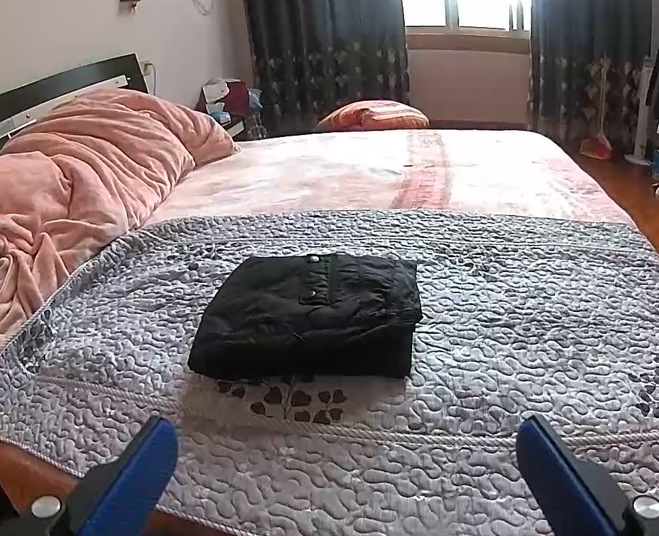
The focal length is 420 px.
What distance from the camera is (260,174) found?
1.429m

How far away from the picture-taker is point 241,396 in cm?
56.7

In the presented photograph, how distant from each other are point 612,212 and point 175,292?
3.599 feet

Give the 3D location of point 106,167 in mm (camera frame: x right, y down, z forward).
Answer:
(-651, -304, 1070)

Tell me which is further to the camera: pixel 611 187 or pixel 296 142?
pixel 611 187

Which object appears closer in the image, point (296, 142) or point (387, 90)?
point (296, 142)

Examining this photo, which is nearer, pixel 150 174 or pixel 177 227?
pixel 177 227

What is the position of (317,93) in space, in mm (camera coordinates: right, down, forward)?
(-112, -1485, 3331)

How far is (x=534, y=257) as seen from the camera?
0.773 m

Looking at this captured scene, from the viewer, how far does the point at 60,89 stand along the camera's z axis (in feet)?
4.842

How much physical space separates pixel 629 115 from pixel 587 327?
336.3cm

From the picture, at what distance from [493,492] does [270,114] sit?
11.640 ft

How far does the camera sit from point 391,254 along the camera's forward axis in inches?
32.37

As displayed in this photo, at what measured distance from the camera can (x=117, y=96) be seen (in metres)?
1.350

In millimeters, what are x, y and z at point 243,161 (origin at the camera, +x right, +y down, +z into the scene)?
(-345, -425, 1600)

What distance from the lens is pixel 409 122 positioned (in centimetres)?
225.1

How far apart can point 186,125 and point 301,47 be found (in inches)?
80.20

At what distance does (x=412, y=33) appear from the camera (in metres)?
2.977

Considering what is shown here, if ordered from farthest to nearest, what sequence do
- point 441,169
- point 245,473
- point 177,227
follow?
point 441,169 → point 177,227 → point 245,473

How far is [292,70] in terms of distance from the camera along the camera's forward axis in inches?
128.32

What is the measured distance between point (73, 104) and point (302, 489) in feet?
4.716

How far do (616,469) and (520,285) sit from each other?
1.266 feet

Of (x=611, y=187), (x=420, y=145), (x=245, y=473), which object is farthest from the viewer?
(x=611, y=187)
